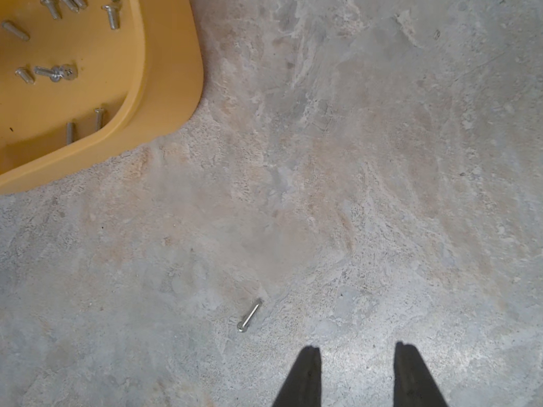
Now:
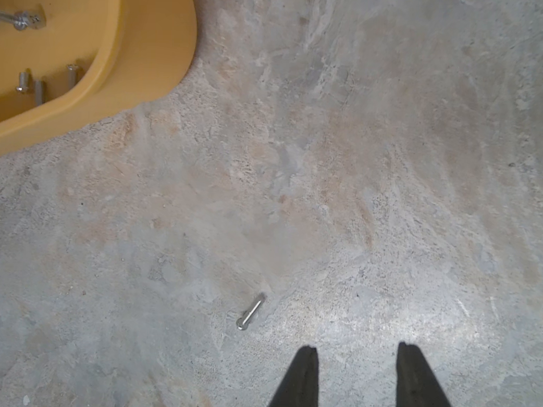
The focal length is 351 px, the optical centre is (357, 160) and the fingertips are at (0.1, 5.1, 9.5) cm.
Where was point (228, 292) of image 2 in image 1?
[229, 299]
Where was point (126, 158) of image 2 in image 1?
[142, 185]
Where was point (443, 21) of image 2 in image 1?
[401, 61]
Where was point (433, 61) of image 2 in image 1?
[395, 93]
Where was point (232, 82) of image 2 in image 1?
[232, 117]
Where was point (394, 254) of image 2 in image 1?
[371, 256]
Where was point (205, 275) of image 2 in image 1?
[209, 285]
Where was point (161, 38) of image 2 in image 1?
[175, 82]
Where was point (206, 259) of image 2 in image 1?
[211, 271]
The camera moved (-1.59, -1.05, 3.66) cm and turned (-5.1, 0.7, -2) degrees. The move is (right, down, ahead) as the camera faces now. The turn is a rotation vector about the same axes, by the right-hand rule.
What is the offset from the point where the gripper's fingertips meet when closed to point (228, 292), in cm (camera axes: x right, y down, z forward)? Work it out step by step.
Same point in image 1: (229, 299)
Lens distortion: small
Without the rotation = (229, 299) rotated by (5.1, -0.7, 2) degrees = (224, 260)
Parallax in y = 260 - 292 = -32 px
Pixels from centre = 260 - 160 = 100 px
Depth = (focal length * move down - pixels from centre * move ahead) / parallax = (351 * (-1.05) - 100 * 3.66) / (-32) = (-368.55 - 366) / (-32) = -734.55 / (-32) = 23.0 cm
Right of the camera: about -8.5 cm
Down from the camera: about 8.1 cm
Offset = (right, down, depth) - fingertips = (-8.5, 8.1, 23.0) - (0.1, 5.1, 9.5) = (-8.6, 3.0, 13.5) cm
Between the fingers? no
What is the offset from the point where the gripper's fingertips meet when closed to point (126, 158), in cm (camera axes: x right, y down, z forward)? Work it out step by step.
Same point in image 1: (142, 185)
Lens distortion: small, but non-square pixels can throw off triangulation
Estimated depth: about 23.8 cm
Right of the camera = (x - centre x) * depth / focal length = (126 - 357) * 23.8 / 351 = -15.7 cm
Down from the camera = (y - centre y) * depth / focal length = (158 - 160) * 23.8 / 351 = -0.1 cm
Offset = (right, down, depth) - fingertips = (-15.7, -0.1, 23.8) - (0.1, 5.1, 9.5) = (-15.8, -5.2, 14.3) cm
Between the fingers? no
